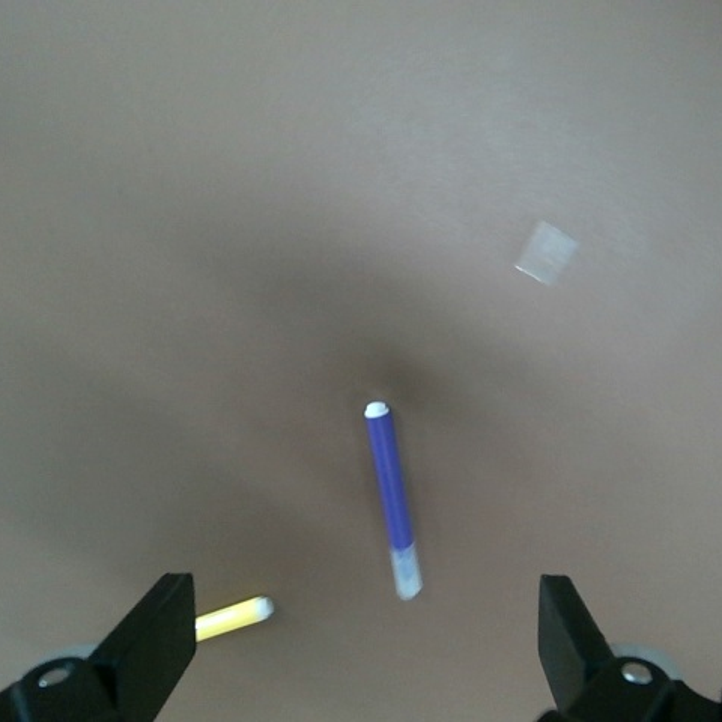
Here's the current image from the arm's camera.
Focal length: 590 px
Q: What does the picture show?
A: A blue-purple marker, a partly hidden yellow one and a small translucent square lie on a plain surface, with two black gripper fingers at the bottom edge.
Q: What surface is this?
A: A plain, greyish-beige surface
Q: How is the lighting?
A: Dim, with soft shadows
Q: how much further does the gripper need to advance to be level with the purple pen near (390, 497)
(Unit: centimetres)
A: Close to 19.8 cm.
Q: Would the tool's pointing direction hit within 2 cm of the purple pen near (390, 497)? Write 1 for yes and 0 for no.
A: 0
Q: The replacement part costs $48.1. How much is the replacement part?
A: $48.1
